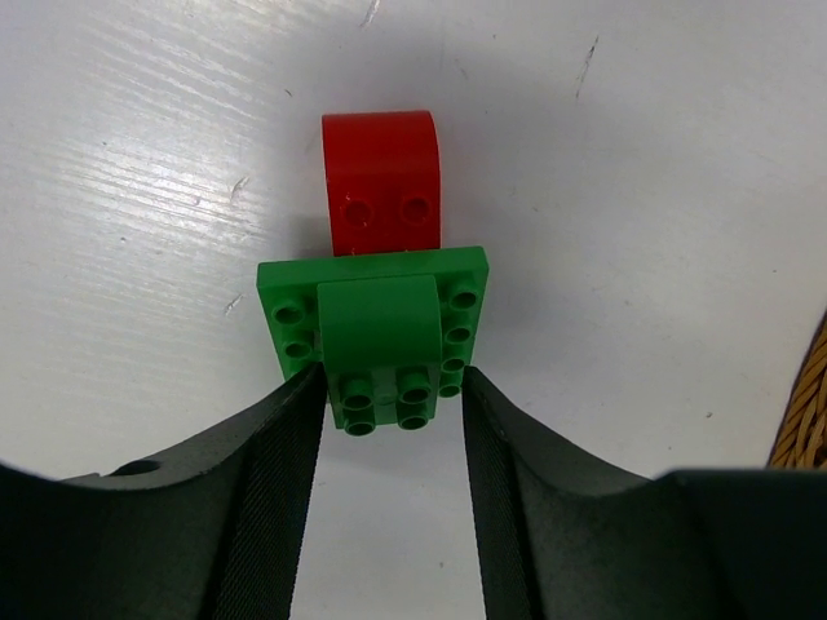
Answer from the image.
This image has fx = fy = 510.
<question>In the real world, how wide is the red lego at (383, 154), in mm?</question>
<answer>30 mm</answer>
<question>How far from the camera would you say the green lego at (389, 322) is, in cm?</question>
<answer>13.0 cm</answer>
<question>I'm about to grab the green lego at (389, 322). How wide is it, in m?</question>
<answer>0.057 m</answer>
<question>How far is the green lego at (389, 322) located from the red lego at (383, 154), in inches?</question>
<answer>1.7 in</answer>
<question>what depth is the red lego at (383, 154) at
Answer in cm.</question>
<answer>13.3 cm</answer>
